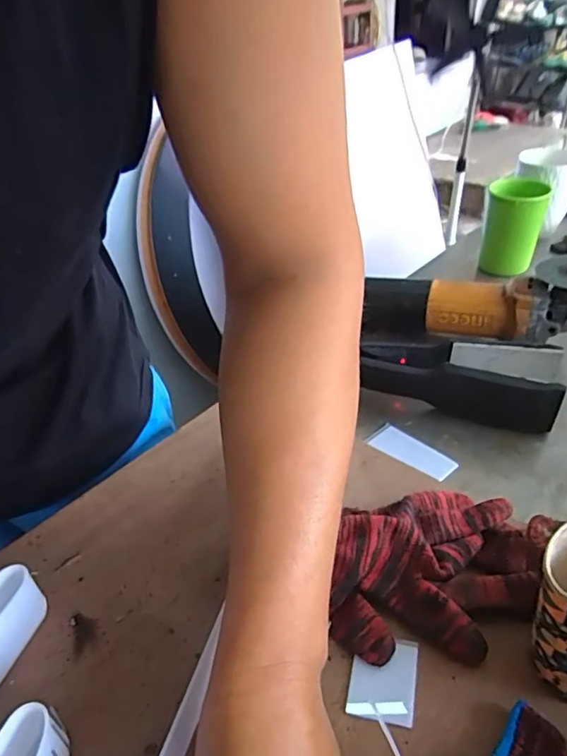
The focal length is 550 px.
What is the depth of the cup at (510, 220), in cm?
71.5
